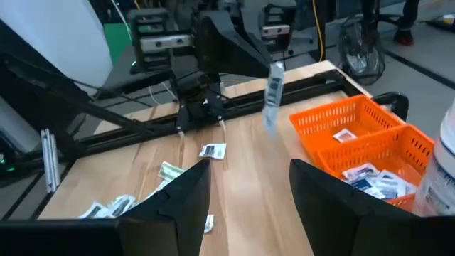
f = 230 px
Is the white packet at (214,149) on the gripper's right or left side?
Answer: Left!
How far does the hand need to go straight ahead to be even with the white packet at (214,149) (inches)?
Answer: 14.3 in ahead.
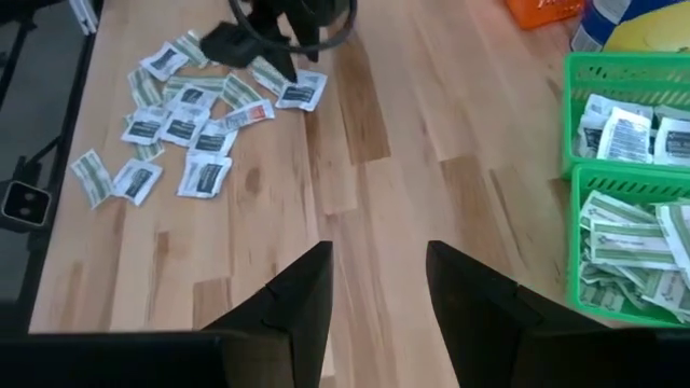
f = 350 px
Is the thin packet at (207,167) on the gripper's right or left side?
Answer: Left!
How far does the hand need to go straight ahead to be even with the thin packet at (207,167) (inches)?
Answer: 11.2 in ahead.
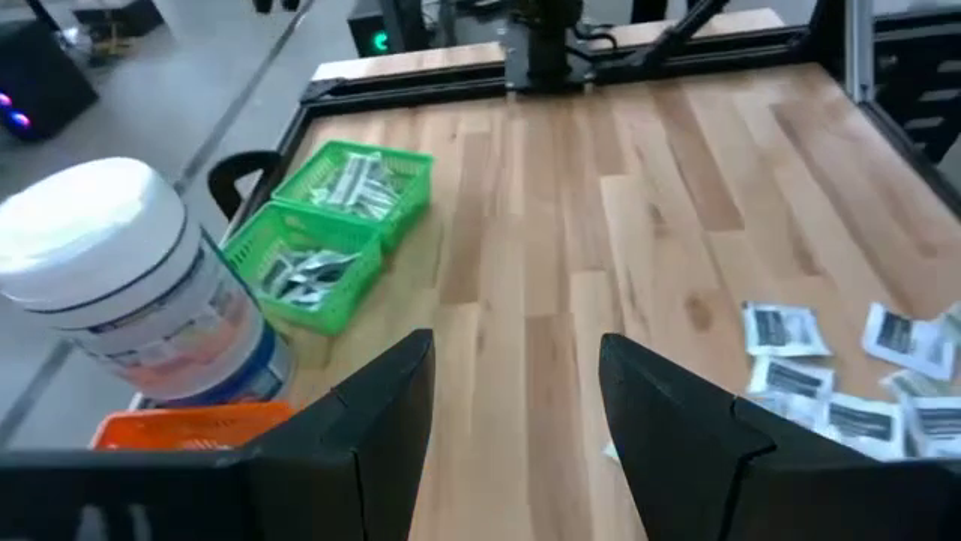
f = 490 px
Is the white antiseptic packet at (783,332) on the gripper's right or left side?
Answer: Right!
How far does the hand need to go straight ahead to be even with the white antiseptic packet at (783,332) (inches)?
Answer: 10.2 in ahead.
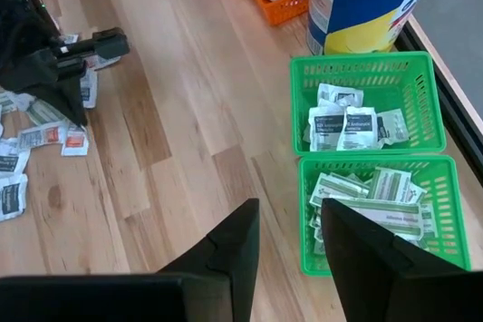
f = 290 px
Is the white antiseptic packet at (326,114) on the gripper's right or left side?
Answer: Right!
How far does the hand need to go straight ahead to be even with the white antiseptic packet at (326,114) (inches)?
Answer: 9.4 in ahead.
